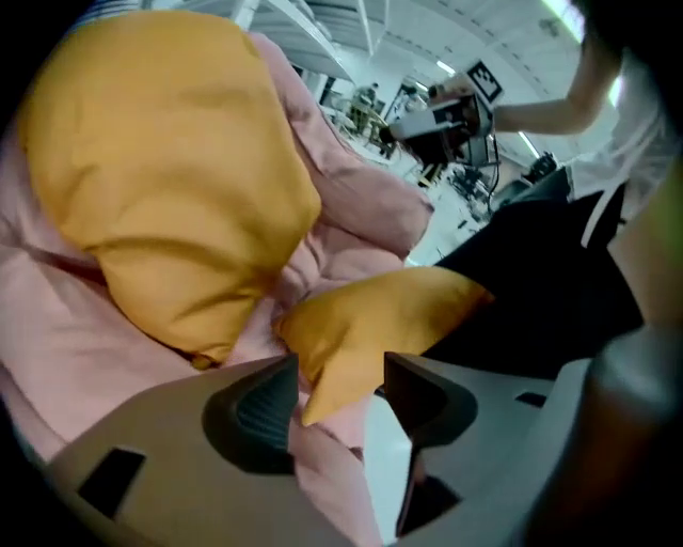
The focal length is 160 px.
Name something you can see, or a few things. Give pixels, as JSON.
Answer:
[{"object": "large orange cushion", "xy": [161, 182]}, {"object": "small orange cushion", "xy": [372, 319]}, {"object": "pink seat", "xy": [64, 319]}]

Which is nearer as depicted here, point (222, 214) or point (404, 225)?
point (222, 214)

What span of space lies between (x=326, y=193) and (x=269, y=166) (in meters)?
0.173

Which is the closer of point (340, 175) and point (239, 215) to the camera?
point (239, 215)

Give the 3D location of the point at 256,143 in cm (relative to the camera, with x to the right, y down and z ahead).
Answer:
(-11.1, -17.3, 16.4)

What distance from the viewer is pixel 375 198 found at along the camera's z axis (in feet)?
1.118

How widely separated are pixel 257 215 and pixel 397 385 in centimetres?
23.3

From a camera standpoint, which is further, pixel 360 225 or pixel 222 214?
pixel 360 225

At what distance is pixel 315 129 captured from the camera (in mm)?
304

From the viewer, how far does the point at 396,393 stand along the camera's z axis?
7.5 cm

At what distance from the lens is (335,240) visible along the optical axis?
1.301 feet

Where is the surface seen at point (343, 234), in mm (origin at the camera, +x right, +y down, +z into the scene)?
(5, -103, 405)

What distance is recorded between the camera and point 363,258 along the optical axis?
37.2 centimetres

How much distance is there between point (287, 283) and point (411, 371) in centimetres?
29.5

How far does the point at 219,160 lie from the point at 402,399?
0.262 meters

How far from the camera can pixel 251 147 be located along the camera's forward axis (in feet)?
0.523

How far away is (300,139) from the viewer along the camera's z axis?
0.291 meters

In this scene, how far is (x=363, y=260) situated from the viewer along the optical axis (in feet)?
1.210
